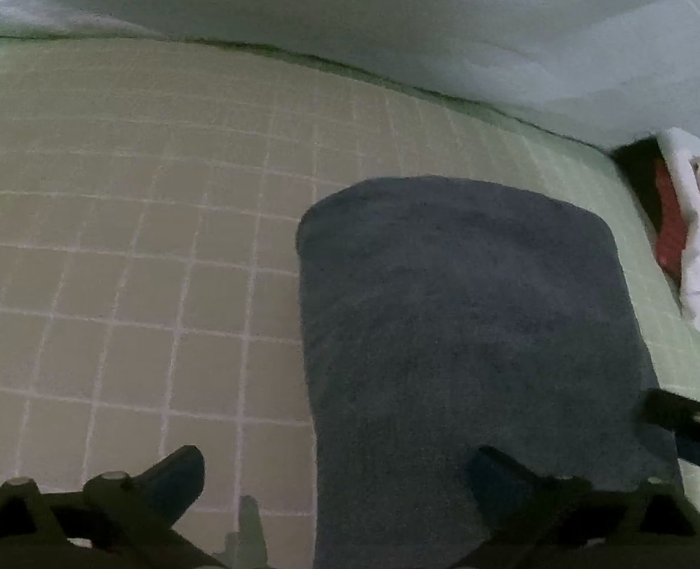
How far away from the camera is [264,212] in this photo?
287 millimetres

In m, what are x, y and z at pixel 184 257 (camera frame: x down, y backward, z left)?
(-0.018, -0.247, 0.098)

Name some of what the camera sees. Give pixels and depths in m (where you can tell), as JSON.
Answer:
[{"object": "dark grey garment", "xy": [468, 343]}, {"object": "checked bed", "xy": [104, 274], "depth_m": 0.223}]

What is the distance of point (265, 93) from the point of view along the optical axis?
14.68 inches

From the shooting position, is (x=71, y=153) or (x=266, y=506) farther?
(x=71, y=153)

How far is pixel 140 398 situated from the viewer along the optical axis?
0.191m

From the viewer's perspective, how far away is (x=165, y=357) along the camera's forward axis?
0.208 m

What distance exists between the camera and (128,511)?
7.0 centimetres

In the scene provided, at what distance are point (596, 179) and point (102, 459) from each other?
634mm

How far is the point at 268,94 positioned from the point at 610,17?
354mm

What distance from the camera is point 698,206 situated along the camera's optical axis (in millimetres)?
433

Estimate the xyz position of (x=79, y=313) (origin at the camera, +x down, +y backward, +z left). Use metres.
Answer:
(0.012, -0.205, 0.148)

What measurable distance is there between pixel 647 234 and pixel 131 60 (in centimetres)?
67.0

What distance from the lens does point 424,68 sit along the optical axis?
420 millimetres

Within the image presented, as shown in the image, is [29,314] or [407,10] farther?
[407,10]

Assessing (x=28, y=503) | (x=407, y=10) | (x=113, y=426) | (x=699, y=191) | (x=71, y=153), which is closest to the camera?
(x=28, y=503)

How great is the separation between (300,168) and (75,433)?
241 mm

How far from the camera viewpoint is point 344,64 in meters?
0.424
